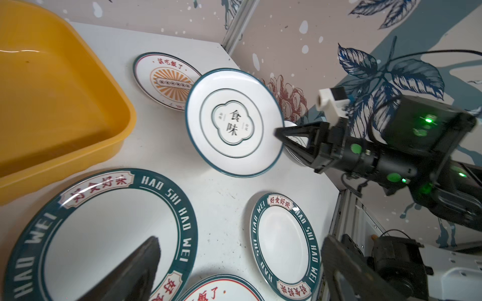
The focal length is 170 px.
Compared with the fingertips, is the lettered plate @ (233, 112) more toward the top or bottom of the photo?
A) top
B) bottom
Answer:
A)
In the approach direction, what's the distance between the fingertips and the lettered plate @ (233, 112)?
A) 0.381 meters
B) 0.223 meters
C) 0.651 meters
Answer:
B)
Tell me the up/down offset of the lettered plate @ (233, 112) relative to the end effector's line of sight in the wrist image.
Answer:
0.007 meters up.
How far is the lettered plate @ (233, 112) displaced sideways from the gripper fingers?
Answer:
0.008 meters to the left.
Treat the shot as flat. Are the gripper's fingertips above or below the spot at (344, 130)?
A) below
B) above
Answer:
A)
